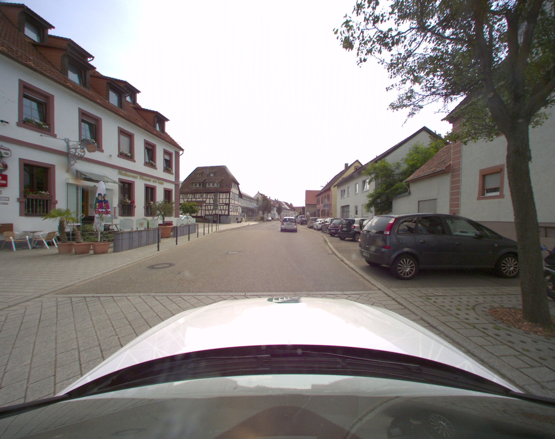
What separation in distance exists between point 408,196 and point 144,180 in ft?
65.8

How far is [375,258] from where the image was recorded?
527 cm

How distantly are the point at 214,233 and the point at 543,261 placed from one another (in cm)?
1985

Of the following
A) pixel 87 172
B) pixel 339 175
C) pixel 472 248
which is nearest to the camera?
pixel 472 248

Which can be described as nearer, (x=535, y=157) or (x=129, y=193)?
(x=535, y=157)

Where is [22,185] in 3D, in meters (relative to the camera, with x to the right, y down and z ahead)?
(-11.21, -1.39, 9.00)

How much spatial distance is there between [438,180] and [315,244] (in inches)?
337

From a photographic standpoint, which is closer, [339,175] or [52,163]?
[52,163]

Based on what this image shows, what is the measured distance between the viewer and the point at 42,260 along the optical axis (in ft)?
22.7

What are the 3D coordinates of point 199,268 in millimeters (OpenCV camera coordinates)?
(-2471, 1495, 6303)

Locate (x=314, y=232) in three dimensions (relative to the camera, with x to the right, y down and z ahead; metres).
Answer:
(3.51, 1.52, 21.81)

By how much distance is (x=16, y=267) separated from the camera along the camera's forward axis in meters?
5.95

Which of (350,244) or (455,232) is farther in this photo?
(350,244)

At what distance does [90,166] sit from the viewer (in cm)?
1182

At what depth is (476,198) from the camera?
33.4 ft

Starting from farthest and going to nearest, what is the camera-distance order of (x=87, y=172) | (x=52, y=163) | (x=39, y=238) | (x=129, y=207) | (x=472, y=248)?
(x=129, y=207), (x=87, y=172), (x=52, y=163), (x=39, y=238), (x=472, y=248)

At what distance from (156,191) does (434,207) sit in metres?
20.4

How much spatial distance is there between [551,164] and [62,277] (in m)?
15.6

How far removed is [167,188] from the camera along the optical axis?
18.4m

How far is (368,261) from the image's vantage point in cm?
640

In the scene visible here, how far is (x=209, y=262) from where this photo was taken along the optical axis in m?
7.20

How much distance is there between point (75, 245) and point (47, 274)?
3239 millimetres

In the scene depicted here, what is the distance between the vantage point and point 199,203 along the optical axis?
42.7 meters
